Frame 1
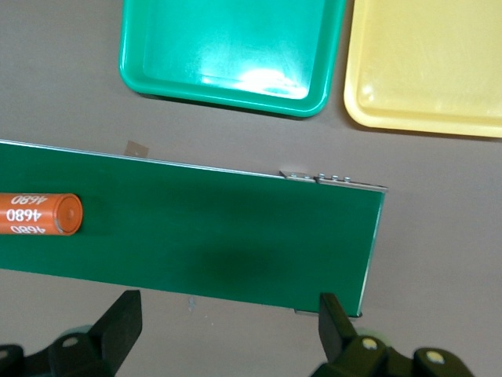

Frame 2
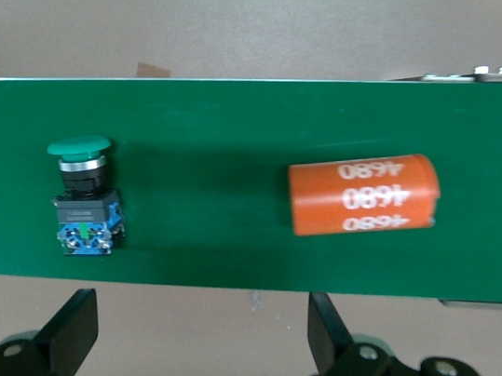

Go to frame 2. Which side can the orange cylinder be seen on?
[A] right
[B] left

A

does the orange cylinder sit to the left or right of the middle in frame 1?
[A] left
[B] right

A

